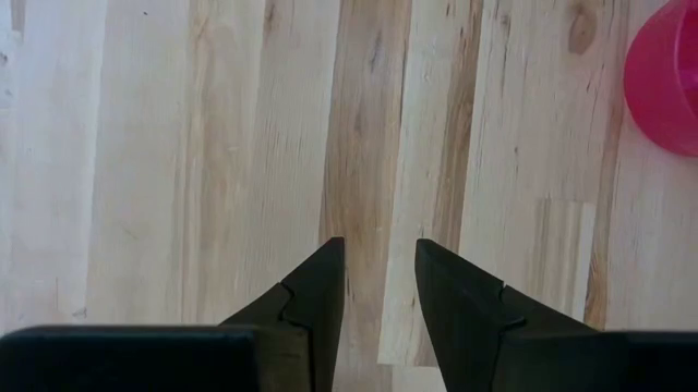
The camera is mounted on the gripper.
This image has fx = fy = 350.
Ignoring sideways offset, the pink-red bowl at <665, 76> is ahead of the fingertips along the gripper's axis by 10cm.
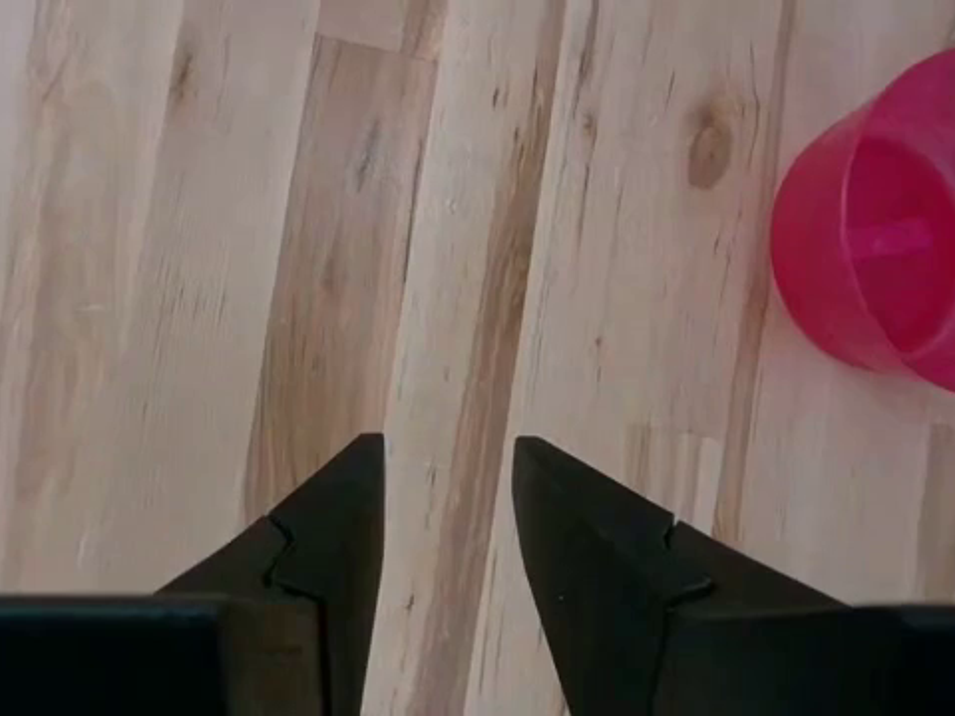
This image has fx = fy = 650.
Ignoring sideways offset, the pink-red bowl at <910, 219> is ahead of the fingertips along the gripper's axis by 17cm.
